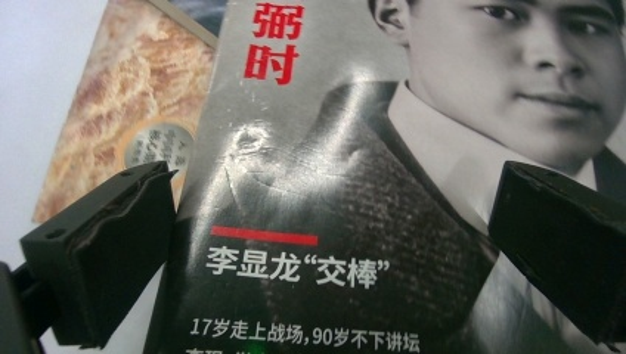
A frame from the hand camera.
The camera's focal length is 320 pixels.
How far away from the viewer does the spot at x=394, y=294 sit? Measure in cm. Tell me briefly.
The camera is separated from the spot at x=394, y=294 by 8.1 centimetres.

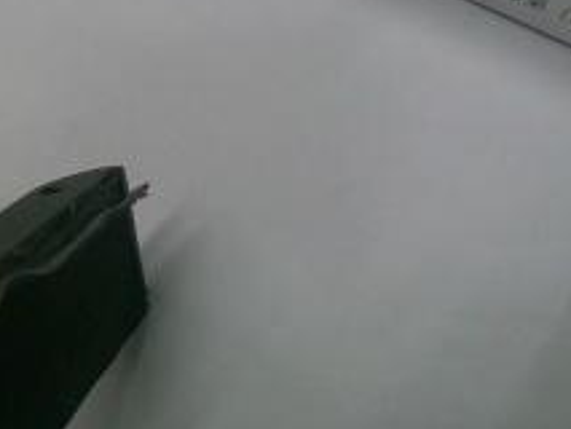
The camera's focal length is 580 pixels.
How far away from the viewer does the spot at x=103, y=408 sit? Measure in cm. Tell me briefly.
The camera is separated from the spot at x=103, y=408 by 9.7 centimetres.

